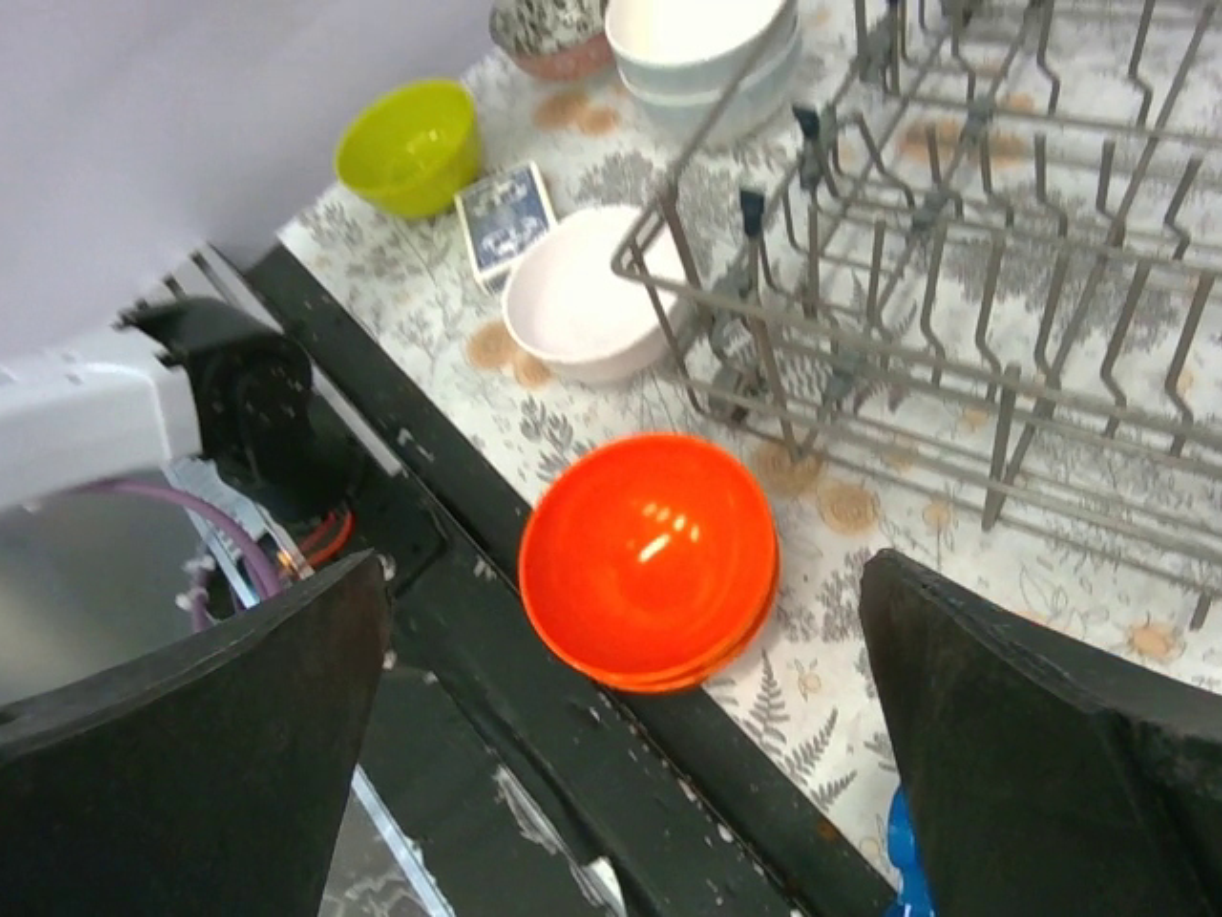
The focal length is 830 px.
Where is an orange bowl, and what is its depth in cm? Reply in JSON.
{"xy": [650, 564], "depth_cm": 38.2}
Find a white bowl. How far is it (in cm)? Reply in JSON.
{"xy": [581, 319], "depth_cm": 52.2}
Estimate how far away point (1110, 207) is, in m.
0.454
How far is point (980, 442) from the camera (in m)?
0.414
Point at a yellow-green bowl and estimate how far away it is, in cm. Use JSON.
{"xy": [407, 148], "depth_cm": 63.6}
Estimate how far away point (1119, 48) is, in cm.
50.1
